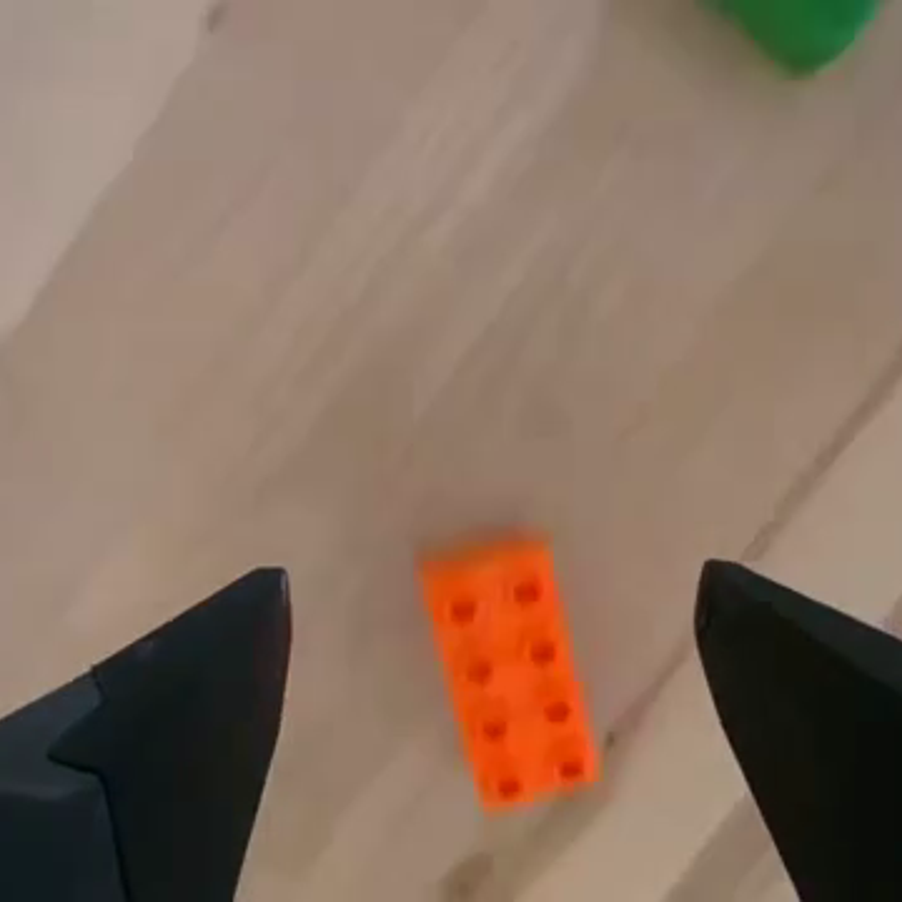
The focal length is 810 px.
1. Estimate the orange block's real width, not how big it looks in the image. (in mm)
32
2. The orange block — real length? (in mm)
66
